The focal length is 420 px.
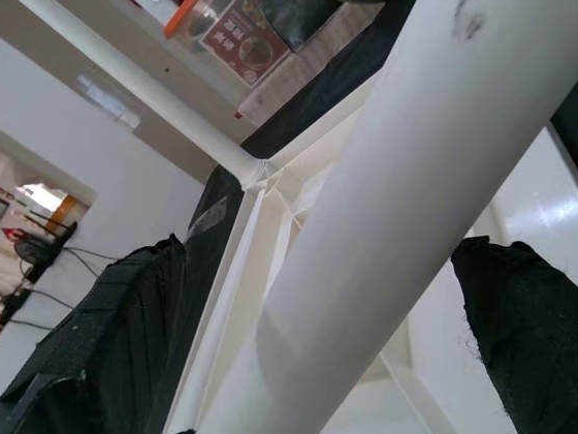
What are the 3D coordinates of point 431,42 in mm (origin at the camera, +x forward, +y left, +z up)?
(70, -24, 30)

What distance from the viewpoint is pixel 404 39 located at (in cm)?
7.7

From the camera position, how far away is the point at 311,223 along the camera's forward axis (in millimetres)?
89

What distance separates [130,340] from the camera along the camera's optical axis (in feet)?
0.24

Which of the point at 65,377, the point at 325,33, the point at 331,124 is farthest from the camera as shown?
the point at 325,33

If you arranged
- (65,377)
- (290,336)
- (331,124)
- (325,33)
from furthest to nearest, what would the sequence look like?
1. (325,33)
2. (331,124)
3. (290,336)
4. (65,377)

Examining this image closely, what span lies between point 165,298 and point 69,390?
0.03 meters

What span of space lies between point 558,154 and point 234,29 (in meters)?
0.96

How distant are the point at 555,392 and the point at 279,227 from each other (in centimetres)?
39.5

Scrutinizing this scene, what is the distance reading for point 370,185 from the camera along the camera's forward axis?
0.08m

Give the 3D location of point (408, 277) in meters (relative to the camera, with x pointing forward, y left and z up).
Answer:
(0.086, -0.024, -0.012)

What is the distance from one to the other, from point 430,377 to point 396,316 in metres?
0.13

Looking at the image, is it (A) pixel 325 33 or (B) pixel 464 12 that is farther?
(A) pixel 325 33

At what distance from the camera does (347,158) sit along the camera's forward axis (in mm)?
81

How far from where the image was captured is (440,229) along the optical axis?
81mm

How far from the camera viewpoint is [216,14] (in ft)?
3.30

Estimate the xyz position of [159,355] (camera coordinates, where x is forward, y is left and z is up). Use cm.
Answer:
(8.6, 2.6, -2.8)

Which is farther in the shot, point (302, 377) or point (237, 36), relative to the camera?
point (237, 36)

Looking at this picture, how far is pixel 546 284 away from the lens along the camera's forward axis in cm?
7.8

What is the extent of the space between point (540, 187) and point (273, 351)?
0.17 m

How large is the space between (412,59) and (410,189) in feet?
0.08

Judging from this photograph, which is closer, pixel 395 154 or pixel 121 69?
pixel 395 154

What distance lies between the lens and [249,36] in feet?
3.37
